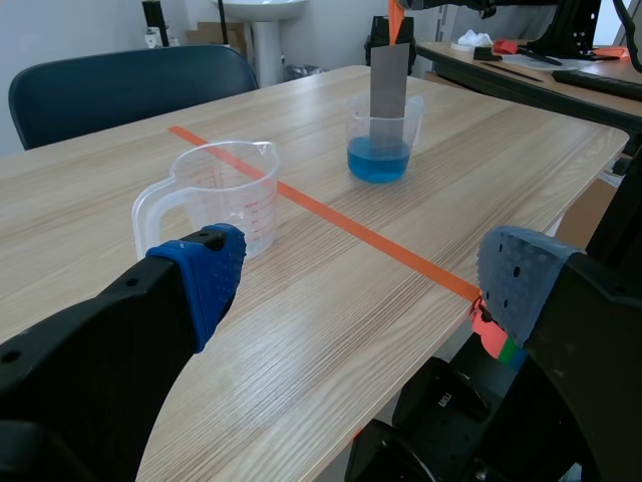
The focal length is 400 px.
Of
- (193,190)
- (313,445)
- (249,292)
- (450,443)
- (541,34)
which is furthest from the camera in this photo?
(541,34)

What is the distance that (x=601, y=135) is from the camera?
2.105 ft

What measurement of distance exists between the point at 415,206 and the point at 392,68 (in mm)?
158

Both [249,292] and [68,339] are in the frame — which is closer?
[68,339]

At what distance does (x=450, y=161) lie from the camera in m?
0.554

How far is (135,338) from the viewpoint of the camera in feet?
0.267

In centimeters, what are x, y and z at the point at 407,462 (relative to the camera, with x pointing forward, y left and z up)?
(45.4, -9.7, -24.8)

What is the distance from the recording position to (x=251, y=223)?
34.9 cm

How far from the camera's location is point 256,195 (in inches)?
13.06

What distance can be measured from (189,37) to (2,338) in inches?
97.34

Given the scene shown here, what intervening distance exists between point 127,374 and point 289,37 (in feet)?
9.958

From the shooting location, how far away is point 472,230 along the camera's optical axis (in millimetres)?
421

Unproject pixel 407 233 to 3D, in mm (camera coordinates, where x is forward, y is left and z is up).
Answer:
(414, -87, 15)

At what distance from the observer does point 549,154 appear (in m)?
0.581

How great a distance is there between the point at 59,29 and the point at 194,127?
5.266 feet

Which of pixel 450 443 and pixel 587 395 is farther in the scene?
pixel 450 443

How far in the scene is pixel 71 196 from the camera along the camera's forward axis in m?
0.462

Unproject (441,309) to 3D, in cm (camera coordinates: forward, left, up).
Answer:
(32.8, -9.8, -5.1)

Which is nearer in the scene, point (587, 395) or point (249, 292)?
point (587, 395)

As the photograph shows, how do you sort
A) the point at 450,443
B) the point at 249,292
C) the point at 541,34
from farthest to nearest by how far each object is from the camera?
the point at 541,34
the point at 450,443
the point at 249,292

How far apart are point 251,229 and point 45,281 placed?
0.188 m

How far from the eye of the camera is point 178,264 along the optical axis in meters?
0.097

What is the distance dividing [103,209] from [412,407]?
0.452 metres
